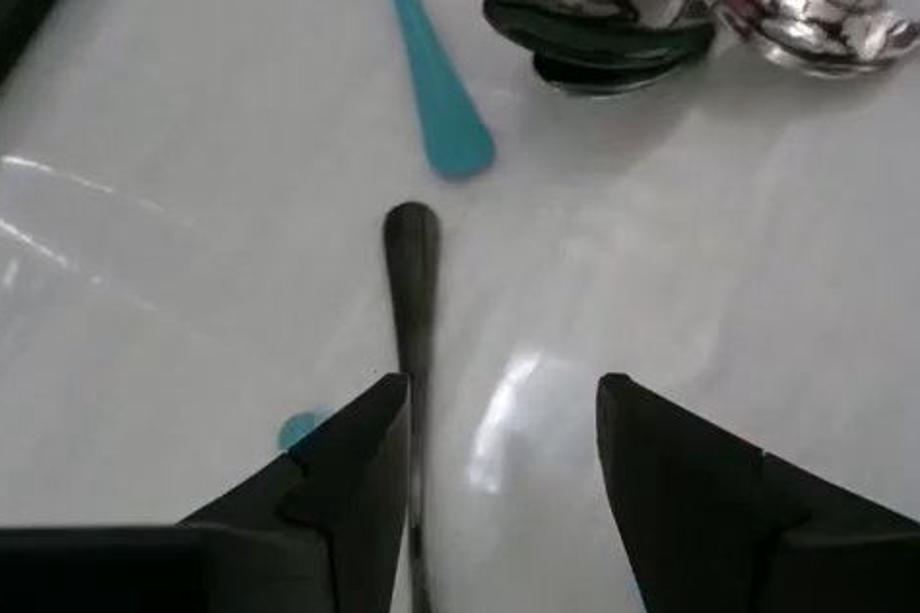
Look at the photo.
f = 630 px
**Suppose the silver spoon @ 600,8 gets flicked horizontally so it leaves the picture as soon as possible. Does it go right or left?
(1) left
(2) right**
2

**Turning the picture a quarter turn clockwise, is the teal-handled spoon @ 459,140 then below or above the silver spoon @ 600,8?
(1) below
(2) above**
2

